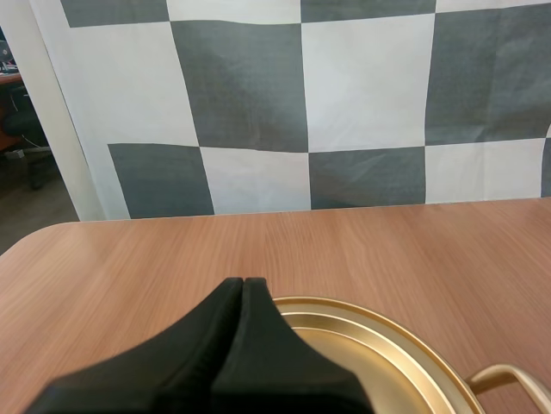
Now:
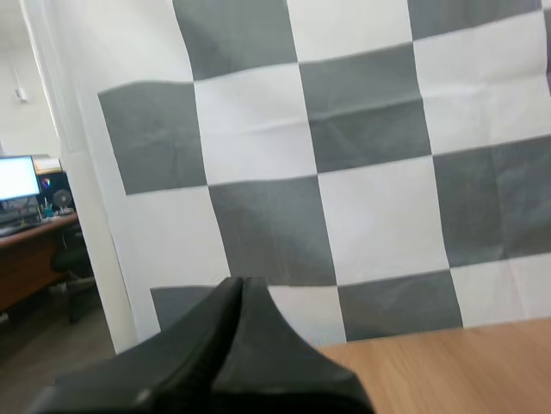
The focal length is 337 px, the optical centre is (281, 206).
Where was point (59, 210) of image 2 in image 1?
[2, 67]
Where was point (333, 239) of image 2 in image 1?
[310, 102]
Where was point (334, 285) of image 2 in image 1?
[305, 151]
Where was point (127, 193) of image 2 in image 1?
[72, 26]
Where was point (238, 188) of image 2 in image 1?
[207, 29]
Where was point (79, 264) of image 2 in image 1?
[33, 129]
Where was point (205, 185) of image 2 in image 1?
[166, 21]
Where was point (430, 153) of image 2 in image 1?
[433, 11]
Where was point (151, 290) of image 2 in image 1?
[109, 146]
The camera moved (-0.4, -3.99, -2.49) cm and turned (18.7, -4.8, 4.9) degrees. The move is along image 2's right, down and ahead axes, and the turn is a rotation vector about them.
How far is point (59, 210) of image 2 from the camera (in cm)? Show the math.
Match in image 1: (2, 67)
Lens distortion: small
With the camera's turn undone = (2, 67) rotated by (-18.7, 4.8, -4.9) degrees = (57, 208)
Shift in x = 57 - 59 = -2 px, too small to triangulate
Depth ≈ 331.8 cm
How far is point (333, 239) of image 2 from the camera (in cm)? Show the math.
Match in image 1: (310, 102)
Lens distortion: small
With the camera's turn undone = (310, 102) rotated by (-18.7, 4.8, -4.9) degrees = (333, 211)
Shift in y = 211 - 239 = -28 px
Pixels from centre = 211 - 206 = 5 px
Depth = (focal length * move down - pixels from centre * move ahead) / shift = (337 * (-3.99) - 5 * (-2.49)) / (-28) = (-1344.63 - (-12.45)) / (-28) = -1332.18 / (-28) = 47.6 cm
